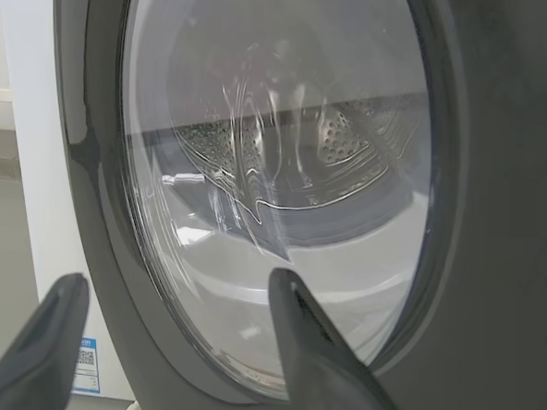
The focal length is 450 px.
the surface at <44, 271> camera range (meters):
0.505
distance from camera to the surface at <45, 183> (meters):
0.454
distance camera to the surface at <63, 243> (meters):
0.485
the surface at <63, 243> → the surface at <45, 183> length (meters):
0.074
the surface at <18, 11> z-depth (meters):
0.379
